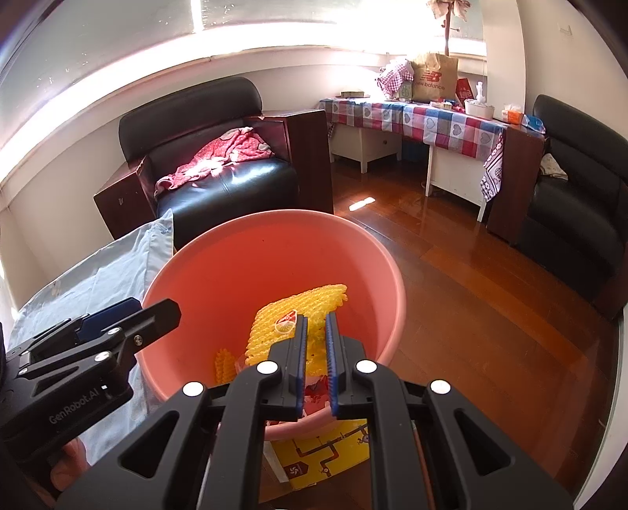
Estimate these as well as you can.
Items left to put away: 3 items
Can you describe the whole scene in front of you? I'm in a bright room with a shiny wooden floor, dark padded seats and a table covered with a checked cloth by the window. My gripper is over a large pink basin that has a yellow, bumpy-textured item and some red things in it. A pale blue cloth lies to the left of the basin.
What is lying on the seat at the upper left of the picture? It is a crumpled red and white patterned cloth.
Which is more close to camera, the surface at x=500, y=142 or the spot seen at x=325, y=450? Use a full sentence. Of the surface at x=500, y=142 and the spot seen at x=325, y=450, the shallower in depth is the spot seen at x=325, y=450.
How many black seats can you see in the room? I can see two black seats.
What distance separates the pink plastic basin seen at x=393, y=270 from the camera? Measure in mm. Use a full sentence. In camera coordinates, the pink plastic basin seen at x=393, y=270 has a depth of 176 mm.
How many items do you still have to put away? 3 items
